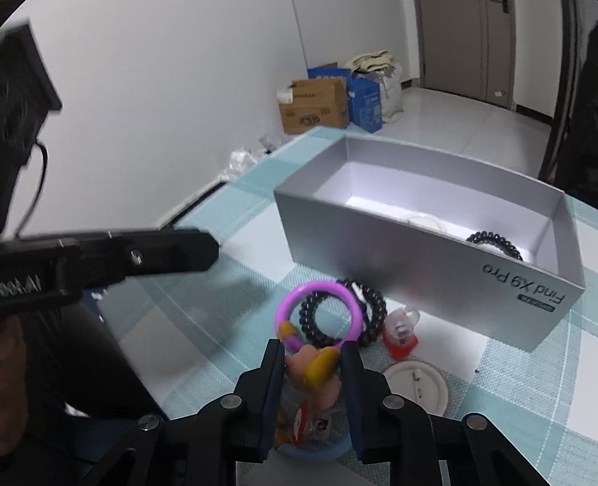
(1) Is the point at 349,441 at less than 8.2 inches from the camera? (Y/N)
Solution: Y
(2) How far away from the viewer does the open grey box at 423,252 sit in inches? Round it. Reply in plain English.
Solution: Roughly 5 inches.
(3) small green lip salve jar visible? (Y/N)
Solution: N
